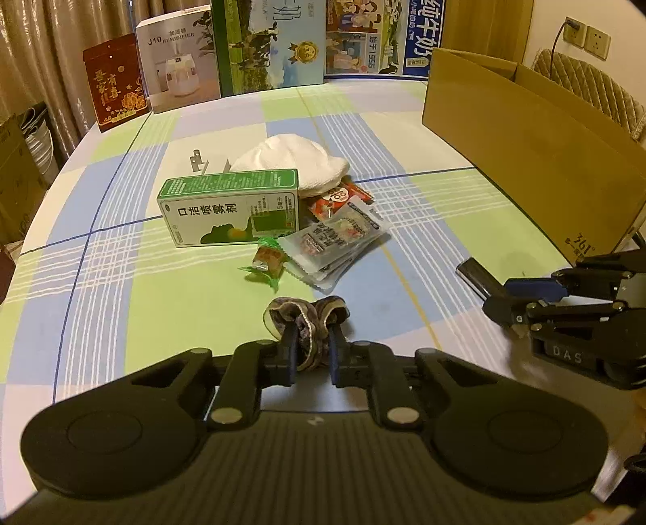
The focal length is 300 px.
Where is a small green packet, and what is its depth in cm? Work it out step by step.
Position in the image: (267, 261)
Endpoints: (260, 275), (279, 245)
Size in pixels = √((279 − 260)² + (275 − 245)²) = 36 px
Real size ≈ 2.7 cm
Depth = focal length × real size / size in pixels = 300 × 2.7 / 36 = 22.5 cm
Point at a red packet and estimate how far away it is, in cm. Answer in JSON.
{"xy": [111, 62], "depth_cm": 35.3}
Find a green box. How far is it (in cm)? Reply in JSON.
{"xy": [243, 206], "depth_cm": 22.4}
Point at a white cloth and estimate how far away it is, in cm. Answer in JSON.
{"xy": [321, 172], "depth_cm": 26.7}
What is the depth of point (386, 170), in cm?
32.6
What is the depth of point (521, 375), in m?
0.167
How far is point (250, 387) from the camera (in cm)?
7.2
